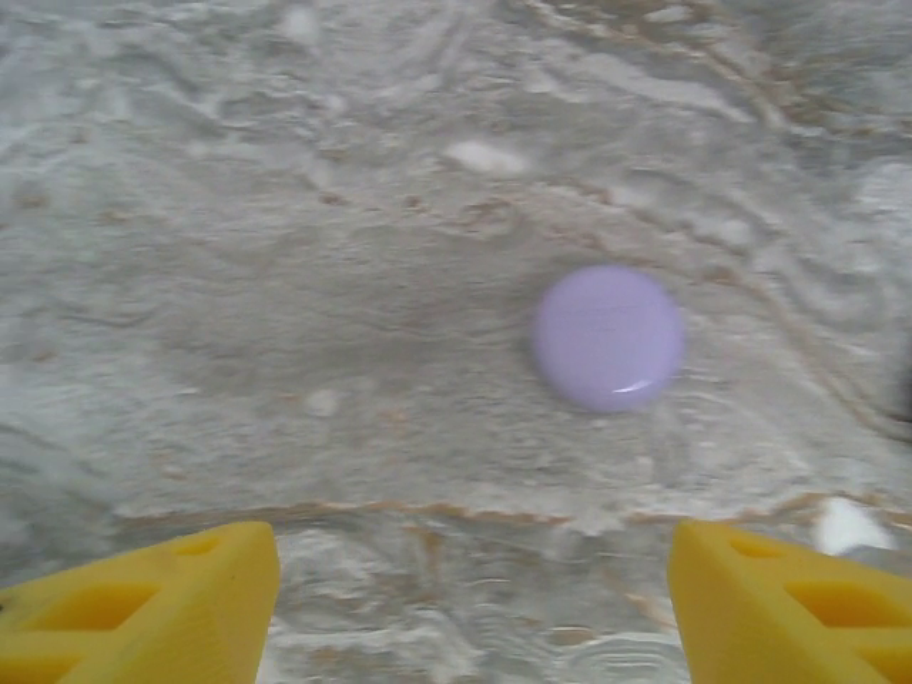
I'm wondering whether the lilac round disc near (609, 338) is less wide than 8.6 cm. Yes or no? yes
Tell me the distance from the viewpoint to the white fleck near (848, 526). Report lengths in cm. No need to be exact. 18
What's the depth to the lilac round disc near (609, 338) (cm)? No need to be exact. 18
